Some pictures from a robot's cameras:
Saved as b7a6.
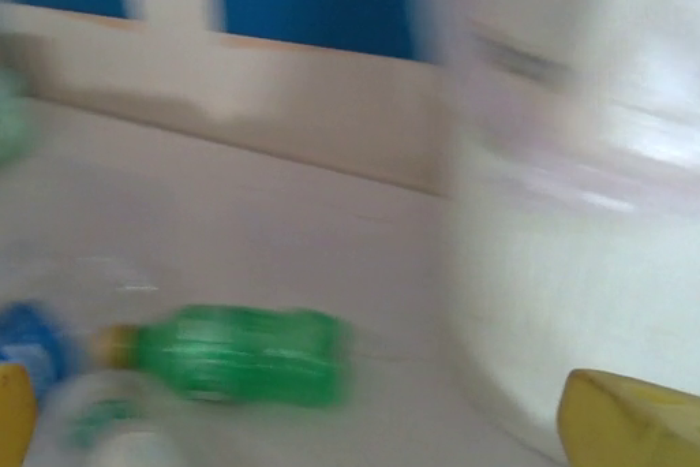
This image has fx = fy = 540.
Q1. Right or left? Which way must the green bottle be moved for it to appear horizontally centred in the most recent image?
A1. Right.

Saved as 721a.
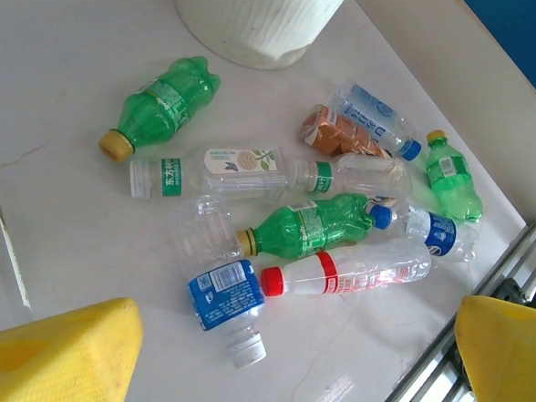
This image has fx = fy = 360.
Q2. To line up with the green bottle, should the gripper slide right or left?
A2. Left.

